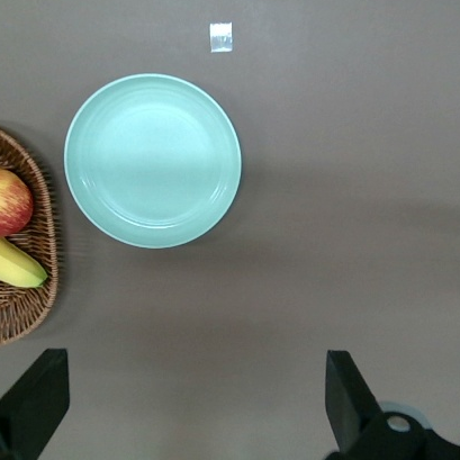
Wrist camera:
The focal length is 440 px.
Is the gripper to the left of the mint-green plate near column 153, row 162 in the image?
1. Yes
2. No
2. No
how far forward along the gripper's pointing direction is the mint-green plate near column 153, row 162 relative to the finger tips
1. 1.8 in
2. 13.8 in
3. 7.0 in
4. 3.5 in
2. 13.8 in
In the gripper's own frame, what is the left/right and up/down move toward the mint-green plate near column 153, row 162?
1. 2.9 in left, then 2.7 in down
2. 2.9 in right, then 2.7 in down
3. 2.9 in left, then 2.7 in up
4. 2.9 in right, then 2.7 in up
3. 2.9 in left, then 2.7 in up
